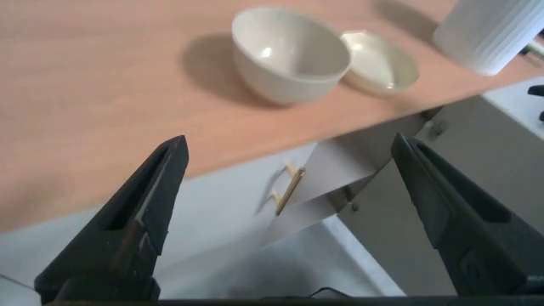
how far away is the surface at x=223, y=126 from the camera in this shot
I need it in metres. It's about 0.302 m away.
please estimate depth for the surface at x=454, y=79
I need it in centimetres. Around 51.5 cm.
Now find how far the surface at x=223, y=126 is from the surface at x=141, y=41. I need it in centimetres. It comes to 18.7 cm.
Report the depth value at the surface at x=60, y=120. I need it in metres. It's 0.260 m away.
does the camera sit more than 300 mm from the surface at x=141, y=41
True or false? True
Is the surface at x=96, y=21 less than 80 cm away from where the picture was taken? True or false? True
